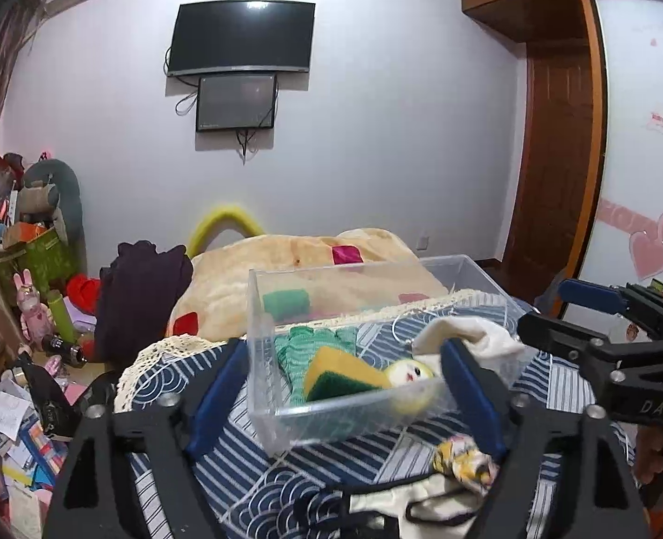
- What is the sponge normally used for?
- Scrubbing and washing dishes
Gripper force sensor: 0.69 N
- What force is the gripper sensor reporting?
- The gripper force sensor reports 0.69 N.
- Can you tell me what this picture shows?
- A robot gripper's dark jaws reach over a bed with a clear plastic bin of small household items on it, in a cluttered room with white walls.
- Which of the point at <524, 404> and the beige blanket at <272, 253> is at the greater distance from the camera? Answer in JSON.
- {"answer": "beige blanket at <272, 253>"}
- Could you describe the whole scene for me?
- A bed with a blue and white patterned cover holds a clear plastic bin containing a few soft items, with a rumpled beige blanket behind it. A cluttered pile of belongings, including a pink bunny figure, sits on the left, and two dark screens hang on the white wall. Black gripper parts with blue pads frame the foreground, and a brown wooden door is on the right.
